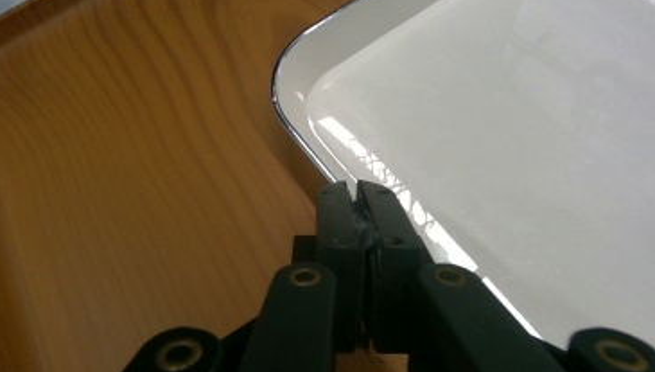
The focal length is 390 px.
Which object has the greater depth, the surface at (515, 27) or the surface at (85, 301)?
The surface at (515, 27).

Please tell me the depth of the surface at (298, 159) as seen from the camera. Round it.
Approx. 14 cm.

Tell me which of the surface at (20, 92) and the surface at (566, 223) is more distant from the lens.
The surface at (20, 92).

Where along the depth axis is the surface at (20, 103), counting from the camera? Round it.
Approx. 18 cm.

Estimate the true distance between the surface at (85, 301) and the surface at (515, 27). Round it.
Approx. 19 cm.

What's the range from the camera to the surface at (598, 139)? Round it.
Approx. 13 cm.

